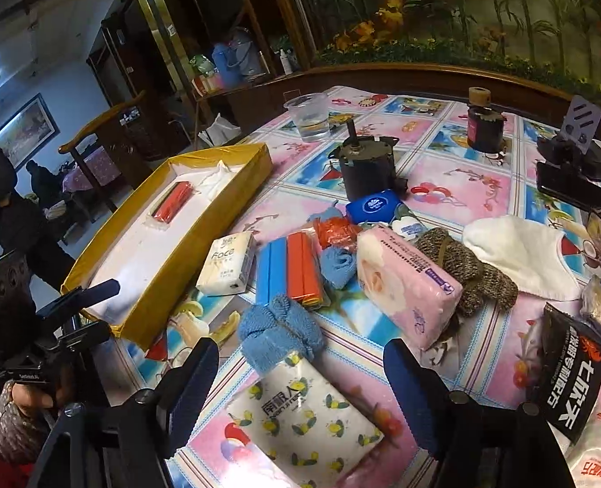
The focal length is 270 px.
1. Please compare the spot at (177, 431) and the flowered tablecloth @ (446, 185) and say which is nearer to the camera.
It looks like the spot at (177, 431) is nearer.
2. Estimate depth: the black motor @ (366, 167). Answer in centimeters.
Somewhere near 25.2 centimeters.
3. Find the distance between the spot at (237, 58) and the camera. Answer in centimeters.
Roughly 144.5 centimeters.
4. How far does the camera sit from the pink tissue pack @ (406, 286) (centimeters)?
About 15.0 centimeters.
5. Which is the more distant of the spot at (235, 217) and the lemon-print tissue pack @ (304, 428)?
The spot at (235, 217).
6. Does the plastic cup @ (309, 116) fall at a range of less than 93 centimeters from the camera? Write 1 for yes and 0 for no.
1
